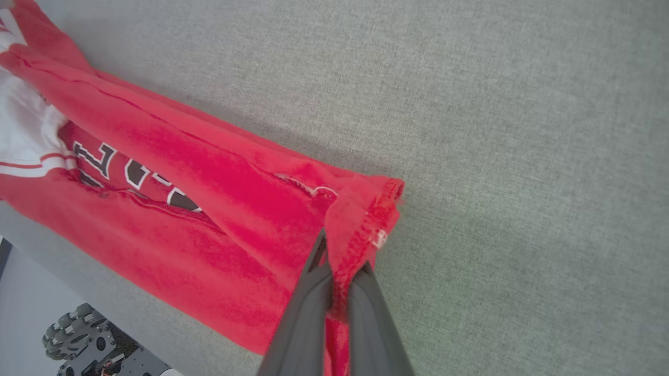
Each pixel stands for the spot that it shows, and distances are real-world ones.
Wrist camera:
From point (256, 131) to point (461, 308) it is 16.9 cm.
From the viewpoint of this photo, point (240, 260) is 16.2 cm away.
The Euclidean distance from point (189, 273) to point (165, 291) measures 2.8 cm.
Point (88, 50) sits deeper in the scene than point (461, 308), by 10.5 cm.
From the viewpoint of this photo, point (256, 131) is 18.2 cm away.
